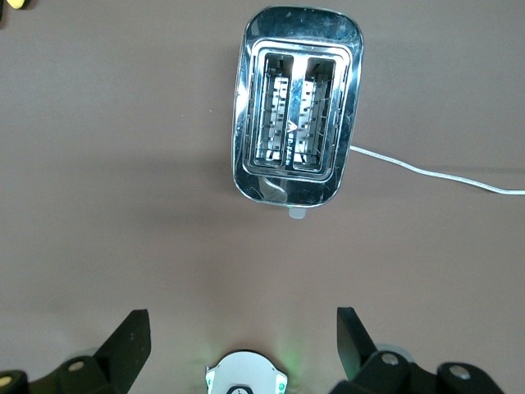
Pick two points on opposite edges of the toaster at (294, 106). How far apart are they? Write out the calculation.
True size ≈ 15.4 cm
Opposite edges: (234, 99), (355, 113)
Apparent size = √((355 − 234)² + (113 − 99)²) = 122 px
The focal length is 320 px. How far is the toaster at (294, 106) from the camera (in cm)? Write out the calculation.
Depth = focal length × true size ÷ apparent size = 320 × 15.4 ÷ 122 = 40.4 cm
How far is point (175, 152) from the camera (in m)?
0.606
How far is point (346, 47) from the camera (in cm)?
37.7
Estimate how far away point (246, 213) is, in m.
0.629
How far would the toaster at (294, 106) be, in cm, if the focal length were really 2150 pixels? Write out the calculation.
Depth = focal length × true size ÷ apparent size = 2150 × 15.4 ÷ 122 = 271.4 cm
